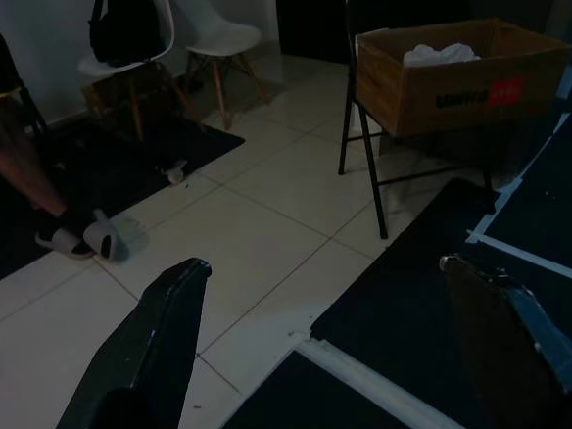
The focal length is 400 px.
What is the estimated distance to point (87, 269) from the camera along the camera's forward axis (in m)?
1.308

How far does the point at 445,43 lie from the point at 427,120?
34.0cm

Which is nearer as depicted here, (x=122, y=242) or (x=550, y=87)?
(x=550, y=87)

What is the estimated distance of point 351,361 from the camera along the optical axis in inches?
37.96

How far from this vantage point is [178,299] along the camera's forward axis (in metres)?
0.084

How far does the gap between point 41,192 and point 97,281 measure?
330mm

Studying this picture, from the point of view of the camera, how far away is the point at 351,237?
128.9 centimetres

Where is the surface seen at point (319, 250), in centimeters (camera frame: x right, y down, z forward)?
(10.6, 11.2, 126.1)

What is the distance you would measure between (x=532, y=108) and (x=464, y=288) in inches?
46.37

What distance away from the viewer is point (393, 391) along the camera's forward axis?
903mm

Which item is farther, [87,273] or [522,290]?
[87,273]

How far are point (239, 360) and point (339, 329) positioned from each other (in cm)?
26.3

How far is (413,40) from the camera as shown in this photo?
1.153 meters

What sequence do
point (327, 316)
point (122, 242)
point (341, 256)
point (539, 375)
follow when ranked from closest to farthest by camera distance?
point (539, 375)
point (327, 316)
point (341, 256)
point (122, 242)

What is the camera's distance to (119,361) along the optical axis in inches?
2.75

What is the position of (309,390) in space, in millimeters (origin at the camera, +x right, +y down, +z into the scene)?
(53, 406, 925)

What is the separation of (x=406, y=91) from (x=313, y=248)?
55.0cm

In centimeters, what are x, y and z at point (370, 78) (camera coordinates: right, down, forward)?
(22.9, -36.6, 108.5)

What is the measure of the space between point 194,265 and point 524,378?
0.073 m

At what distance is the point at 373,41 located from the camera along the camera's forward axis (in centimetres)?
113.7

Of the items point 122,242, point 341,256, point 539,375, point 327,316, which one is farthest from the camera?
point 122,242

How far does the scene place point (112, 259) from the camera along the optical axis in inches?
52.40

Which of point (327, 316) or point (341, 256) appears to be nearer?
point (327, 316)
